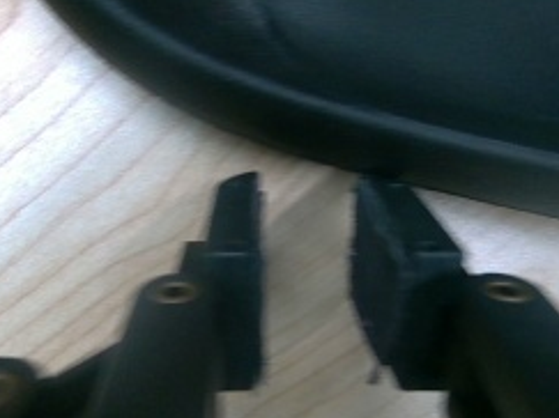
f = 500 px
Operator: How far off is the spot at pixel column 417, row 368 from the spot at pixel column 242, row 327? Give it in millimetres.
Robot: I get 29 millimetres.
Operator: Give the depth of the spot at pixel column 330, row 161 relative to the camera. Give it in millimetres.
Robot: Maybe 103 millimetres.
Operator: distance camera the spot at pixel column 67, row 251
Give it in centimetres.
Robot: Its depth is about 11.3 centimetres.
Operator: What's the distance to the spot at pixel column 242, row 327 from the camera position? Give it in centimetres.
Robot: 7.6 centimetres.
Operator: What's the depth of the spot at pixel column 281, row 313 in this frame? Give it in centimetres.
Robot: About 11.3 centimetres from the camera.
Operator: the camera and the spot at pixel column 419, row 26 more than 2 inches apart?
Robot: yep
